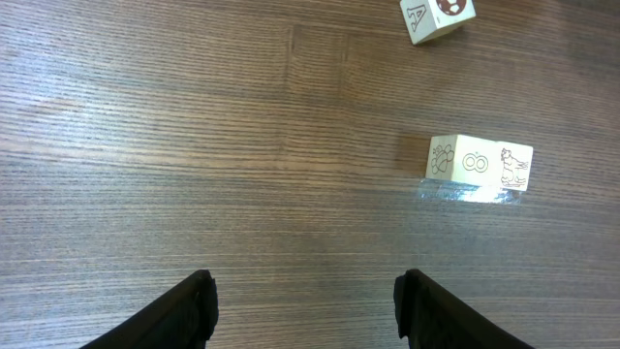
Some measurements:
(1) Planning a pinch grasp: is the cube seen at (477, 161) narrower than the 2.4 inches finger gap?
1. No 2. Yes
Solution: 2
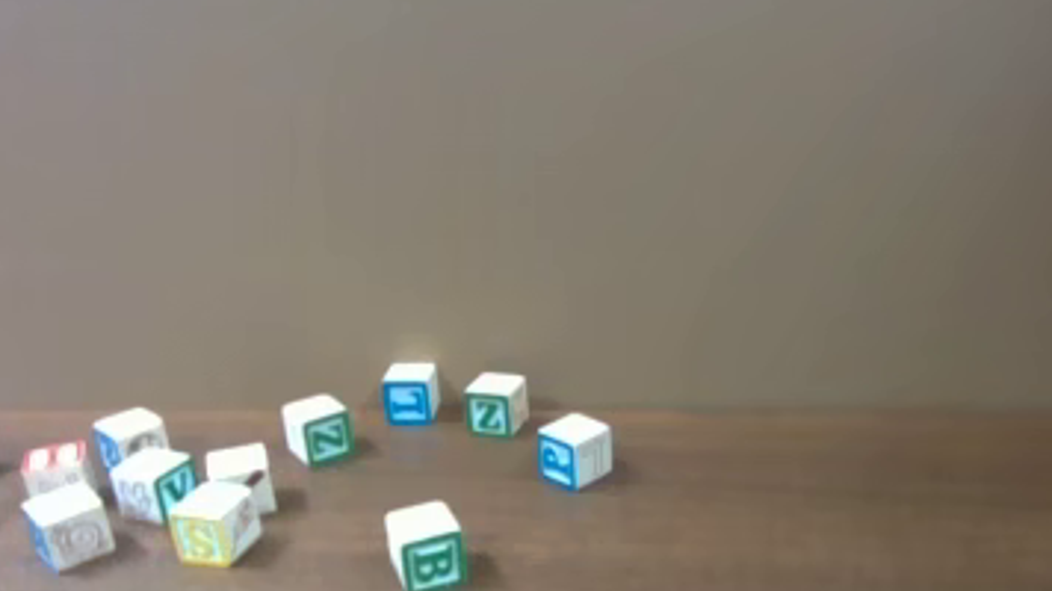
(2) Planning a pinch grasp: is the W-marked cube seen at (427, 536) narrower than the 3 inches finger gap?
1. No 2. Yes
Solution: 2
